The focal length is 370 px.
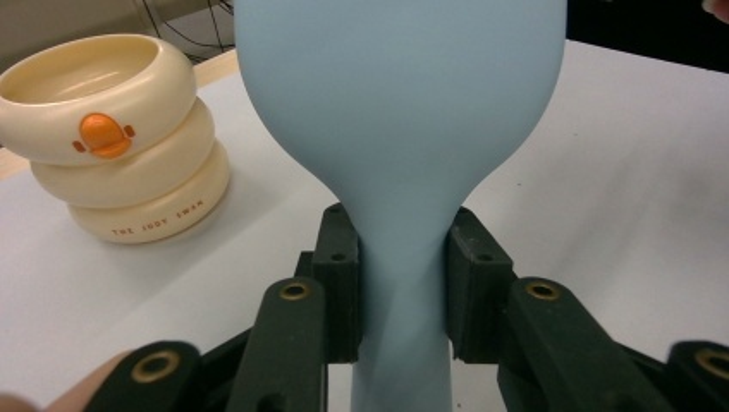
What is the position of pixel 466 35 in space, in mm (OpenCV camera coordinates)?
(17, -29, 62)

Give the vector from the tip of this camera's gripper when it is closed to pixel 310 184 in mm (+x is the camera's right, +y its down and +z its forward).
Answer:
(-50, -24, 162)

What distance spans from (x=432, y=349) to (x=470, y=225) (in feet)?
0.097

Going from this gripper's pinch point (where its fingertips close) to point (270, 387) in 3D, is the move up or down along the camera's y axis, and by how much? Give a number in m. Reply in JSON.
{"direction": "down", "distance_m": 0.016}

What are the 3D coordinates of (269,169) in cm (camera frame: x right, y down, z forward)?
(-7.4, -2.9, 29.0)

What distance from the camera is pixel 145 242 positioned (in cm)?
24.5

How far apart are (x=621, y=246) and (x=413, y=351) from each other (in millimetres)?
203

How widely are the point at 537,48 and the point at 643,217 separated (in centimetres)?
23.1

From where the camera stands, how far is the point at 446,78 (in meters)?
0.064

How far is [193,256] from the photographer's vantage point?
23.6 centimetres

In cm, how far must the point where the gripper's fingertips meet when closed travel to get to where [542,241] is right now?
15.6

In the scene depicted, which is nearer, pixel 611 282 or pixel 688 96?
pixel 611 282

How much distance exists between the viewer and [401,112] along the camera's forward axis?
0.218 ft

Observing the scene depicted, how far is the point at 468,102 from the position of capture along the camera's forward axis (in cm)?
6.6

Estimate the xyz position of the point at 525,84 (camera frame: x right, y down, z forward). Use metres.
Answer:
(0.029, -0.022, 0.067)

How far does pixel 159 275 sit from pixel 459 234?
0.209 meters

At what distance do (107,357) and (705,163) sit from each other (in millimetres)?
404

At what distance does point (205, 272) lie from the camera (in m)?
0.228

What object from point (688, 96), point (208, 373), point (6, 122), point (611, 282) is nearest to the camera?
point (208, 373)

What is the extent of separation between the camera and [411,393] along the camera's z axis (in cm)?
8.4

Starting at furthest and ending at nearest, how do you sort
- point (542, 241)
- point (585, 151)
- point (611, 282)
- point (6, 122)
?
point (585, 151) > point (542, 241) > point (611, 282) > point (6, 122)

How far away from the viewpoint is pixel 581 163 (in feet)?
0.903

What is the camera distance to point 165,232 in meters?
0.234

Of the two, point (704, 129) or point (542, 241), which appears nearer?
point (542, 241)

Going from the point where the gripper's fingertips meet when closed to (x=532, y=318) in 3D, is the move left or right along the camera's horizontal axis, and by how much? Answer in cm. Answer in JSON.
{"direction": "right", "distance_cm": 1.8}

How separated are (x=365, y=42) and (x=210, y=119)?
0.208 m

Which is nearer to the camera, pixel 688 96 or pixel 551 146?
pixel 551 146
